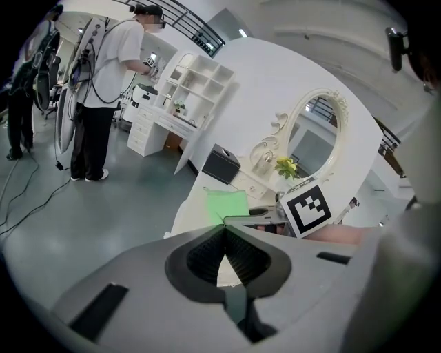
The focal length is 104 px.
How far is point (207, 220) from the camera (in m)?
0.215
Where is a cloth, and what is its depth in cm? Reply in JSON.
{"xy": [228, 204], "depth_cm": 22.3}
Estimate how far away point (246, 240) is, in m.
0.072
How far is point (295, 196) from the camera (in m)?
0.125
